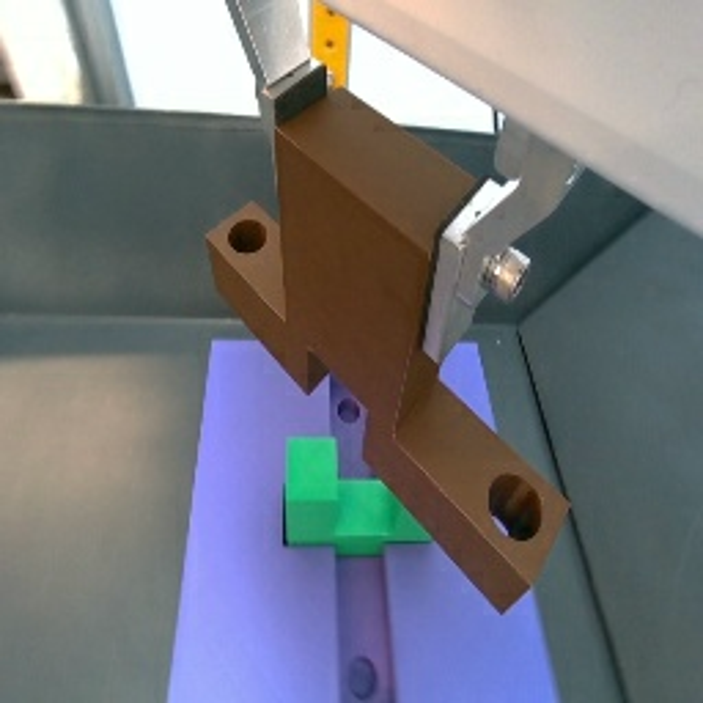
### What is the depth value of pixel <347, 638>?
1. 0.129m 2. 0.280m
2.

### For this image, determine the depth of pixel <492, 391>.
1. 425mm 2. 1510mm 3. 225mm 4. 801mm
1.

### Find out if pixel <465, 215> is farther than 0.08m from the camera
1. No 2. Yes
2.

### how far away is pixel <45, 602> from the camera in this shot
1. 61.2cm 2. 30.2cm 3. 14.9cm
2.

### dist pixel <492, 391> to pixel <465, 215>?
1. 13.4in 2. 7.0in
1.

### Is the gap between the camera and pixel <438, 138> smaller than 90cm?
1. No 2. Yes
2.

